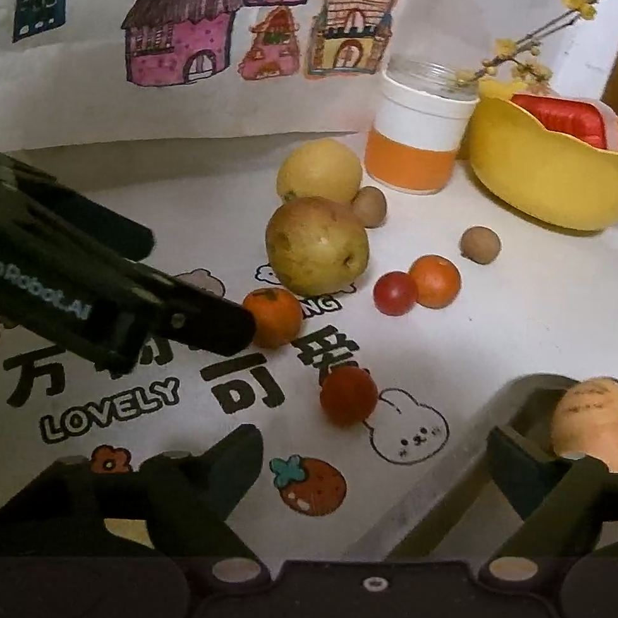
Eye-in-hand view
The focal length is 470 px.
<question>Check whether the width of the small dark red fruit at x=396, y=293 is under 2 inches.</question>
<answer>yep</answer>
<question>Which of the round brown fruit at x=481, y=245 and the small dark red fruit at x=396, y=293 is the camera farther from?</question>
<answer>round brown fruit</answer>
